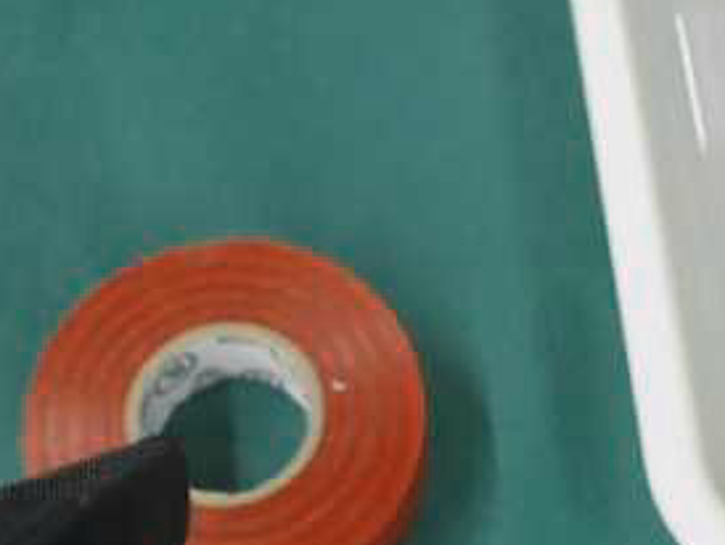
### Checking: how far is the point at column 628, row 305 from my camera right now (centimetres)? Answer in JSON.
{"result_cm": 29.4}

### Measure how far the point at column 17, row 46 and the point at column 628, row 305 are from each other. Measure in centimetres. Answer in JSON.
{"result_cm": 15.4}

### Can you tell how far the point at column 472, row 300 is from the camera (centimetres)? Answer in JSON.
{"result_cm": 34.1}

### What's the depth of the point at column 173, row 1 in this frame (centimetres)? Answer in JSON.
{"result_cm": 38.1}

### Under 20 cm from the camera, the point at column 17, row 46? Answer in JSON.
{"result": false}

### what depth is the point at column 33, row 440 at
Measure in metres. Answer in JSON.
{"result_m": 0.313}

